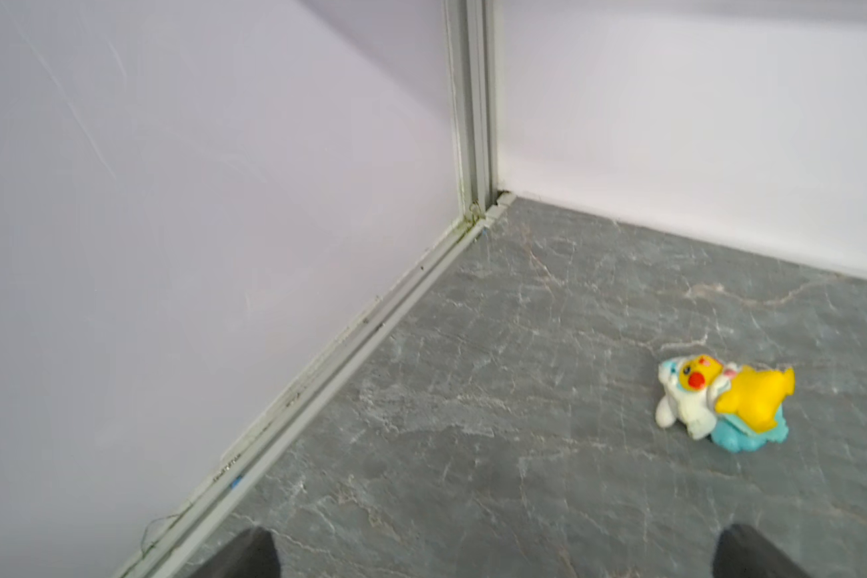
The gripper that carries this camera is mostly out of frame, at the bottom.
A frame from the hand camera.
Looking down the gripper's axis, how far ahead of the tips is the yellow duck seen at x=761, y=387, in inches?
5.0 in more.
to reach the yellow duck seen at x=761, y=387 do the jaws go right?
Yes.
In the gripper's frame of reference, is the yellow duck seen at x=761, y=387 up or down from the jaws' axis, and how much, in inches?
Move the gripper 2.2 in down.
